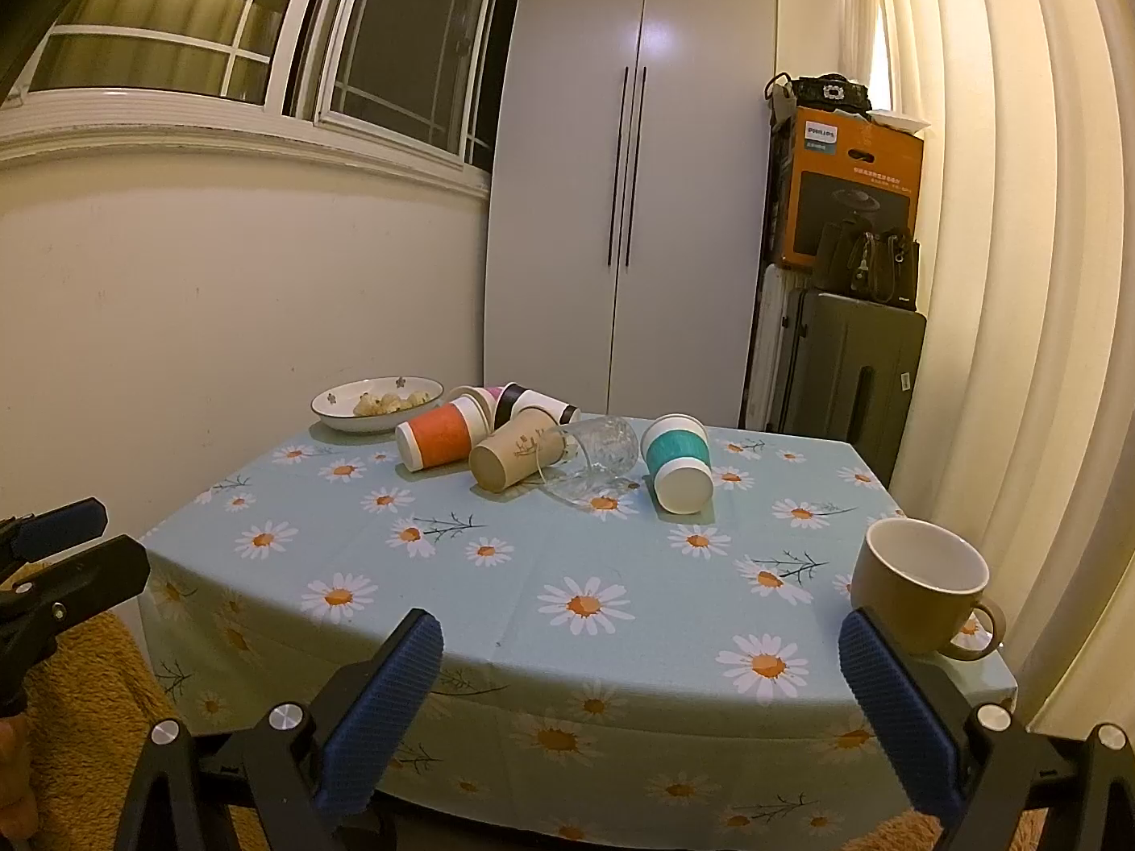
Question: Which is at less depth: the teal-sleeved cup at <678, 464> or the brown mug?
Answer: The brown mug

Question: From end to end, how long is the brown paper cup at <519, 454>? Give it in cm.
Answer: 10.3 centimeters

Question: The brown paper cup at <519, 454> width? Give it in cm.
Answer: 5.9 centimeters

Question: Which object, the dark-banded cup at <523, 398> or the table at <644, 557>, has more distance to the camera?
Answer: The dark-banded cup

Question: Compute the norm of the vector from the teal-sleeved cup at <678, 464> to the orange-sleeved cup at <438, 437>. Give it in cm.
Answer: 25.8 centimeters

